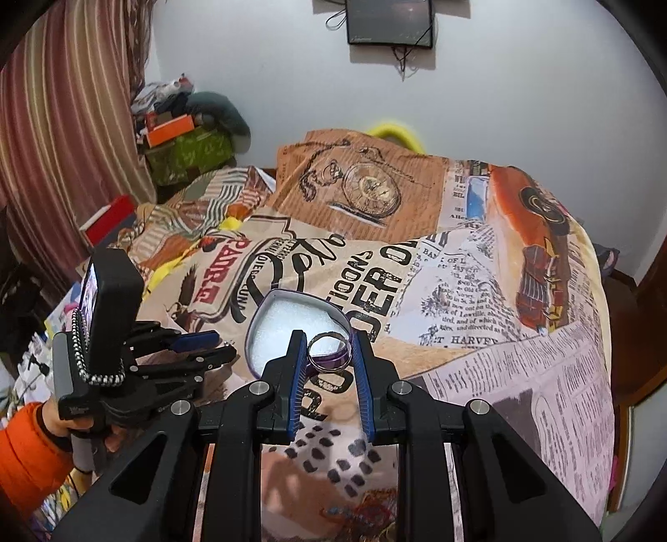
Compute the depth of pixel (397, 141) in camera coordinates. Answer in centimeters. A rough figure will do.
Around 116 cm

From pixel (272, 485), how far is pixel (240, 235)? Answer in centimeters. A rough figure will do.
Around 41 cm

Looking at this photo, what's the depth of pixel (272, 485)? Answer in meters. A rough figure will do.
Around 0.13 m

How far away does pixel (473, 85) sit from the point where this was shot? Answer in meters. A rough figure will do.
Around 0.80 m

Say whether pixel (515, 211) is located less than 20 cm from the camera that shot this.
No

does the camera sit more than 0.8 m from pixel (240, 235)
No

